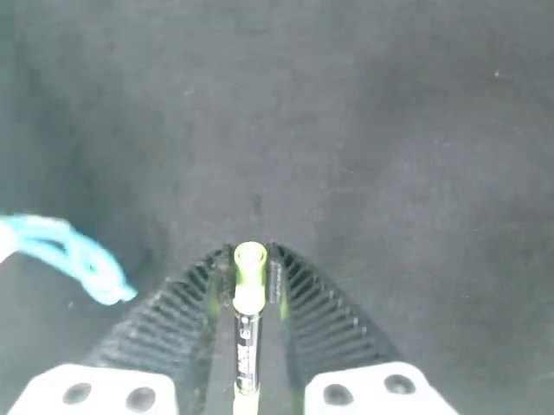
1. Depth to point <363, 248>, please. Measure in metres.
Roughly 0.214 m.
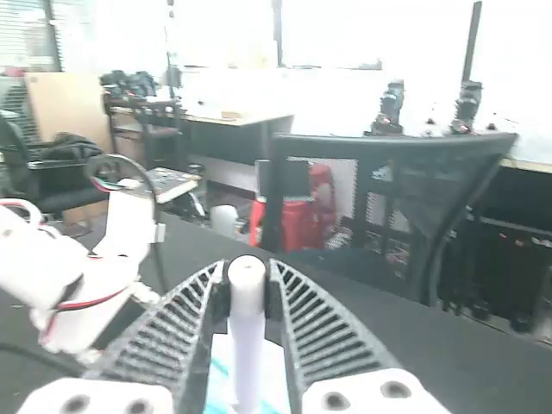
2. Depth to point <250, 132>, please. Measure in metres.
Roughly 2.226 m.
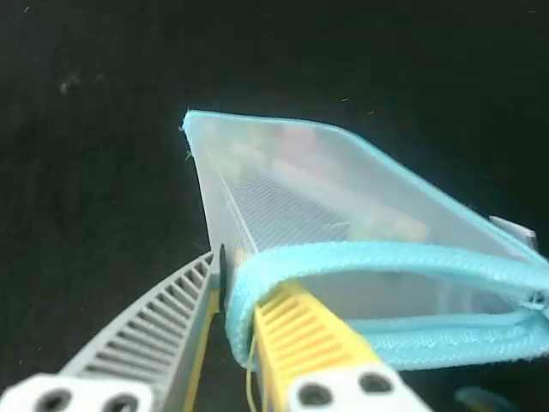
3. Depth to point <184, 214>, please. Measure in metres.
Roughly 0.304 m.
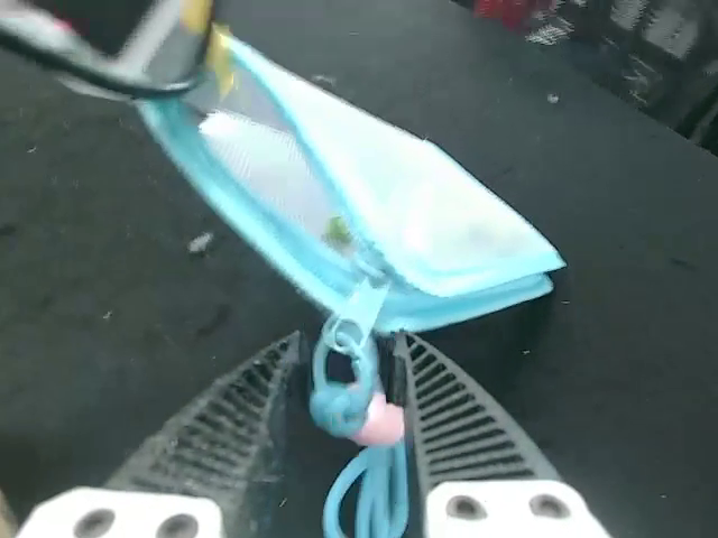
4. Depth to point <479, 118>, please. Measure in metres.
Roughly 0.374 m.
